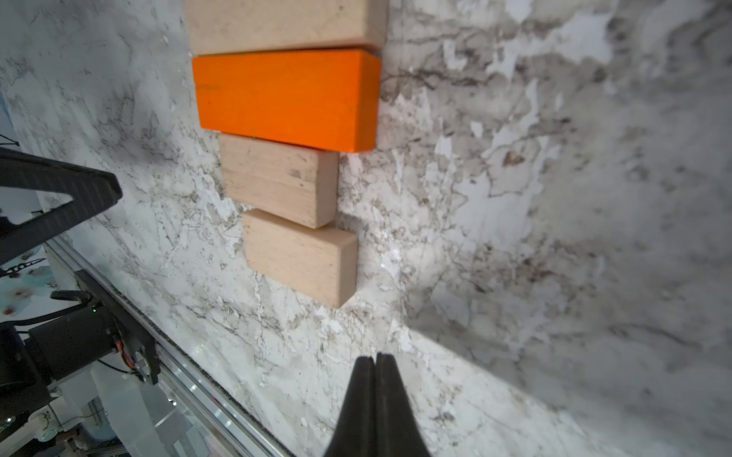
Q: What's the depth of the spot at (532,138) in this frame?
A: around 7.2 cm
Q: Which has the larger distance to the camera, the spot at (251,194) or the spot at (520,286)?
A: the spot at (251,194)
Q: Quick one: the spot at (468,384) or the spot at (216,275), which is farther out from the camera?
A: the spot at (216,275)
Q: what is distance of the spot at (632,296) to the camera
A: around 7.0 cm
